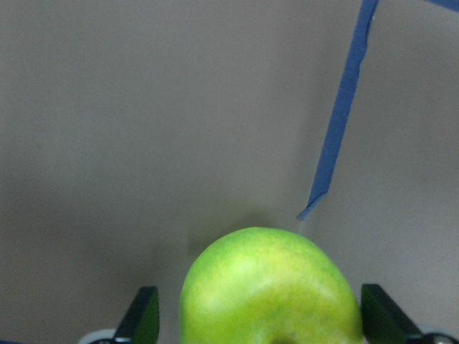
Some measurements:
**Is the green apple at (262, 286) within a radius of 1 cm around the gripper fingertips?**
no

